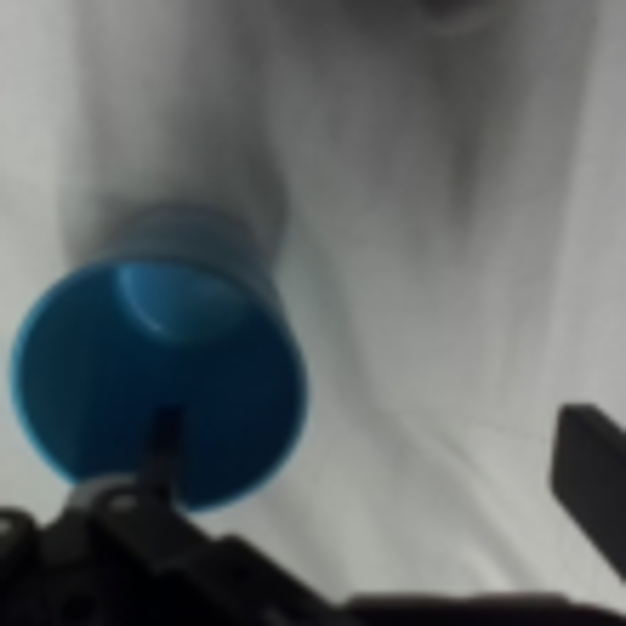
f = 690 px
Find the distance between point [213, 446] and the camera.
Answer: Maybe 21.1 cm.
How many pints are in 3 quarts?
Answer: 6 pints
Say the depth of point [361, 543].
Answer: Maybe 30.2 cm.
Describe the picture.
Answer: A blurry close-up shows a blue cup on a pale, wrinkled surface, with one finger of a black gripper reaching into it and the other off to the right.
distance from point [361, 241] to the blue cup @ [156, 372]?
Answer: They're about 8.6 cm apart.
the depth at the blue cup @ [156, 372]?
Answer: It's 24.1 cm away.
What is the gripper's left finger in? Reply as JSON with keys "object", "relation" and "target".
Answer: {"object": "left gripper finger", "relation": "in", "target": "blue cup"}
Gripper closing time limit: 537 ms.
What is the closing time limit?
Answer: 537 ms
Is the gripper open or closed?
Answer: The gripper is open.
